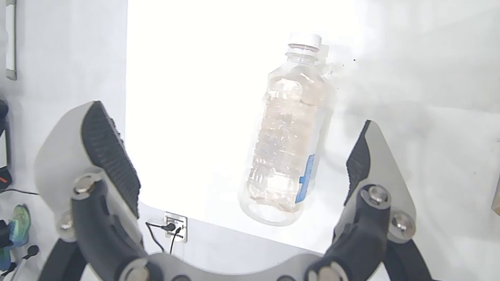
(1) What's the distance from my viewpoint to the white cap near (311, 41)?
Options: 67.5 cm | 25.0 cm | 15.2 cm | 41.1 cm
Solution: 25.0 cm
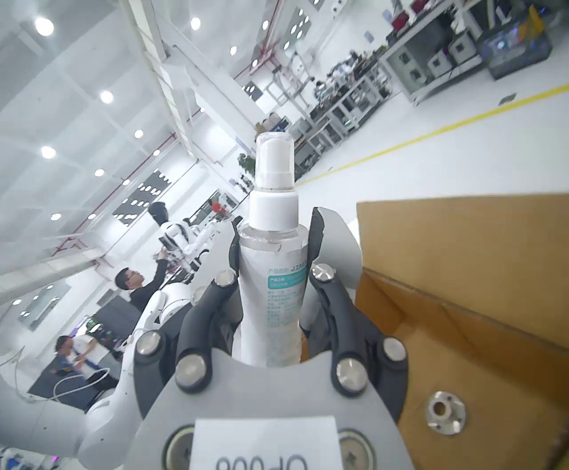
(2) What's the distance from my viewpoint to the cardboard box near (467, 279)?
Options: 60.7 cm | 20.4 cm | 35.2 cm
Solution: 20.4 cm
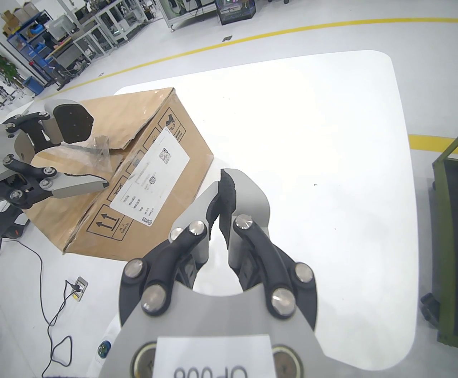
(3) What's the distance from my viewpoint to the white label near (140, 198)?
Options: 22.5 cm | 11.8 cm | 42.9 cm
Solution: 22.5 cm
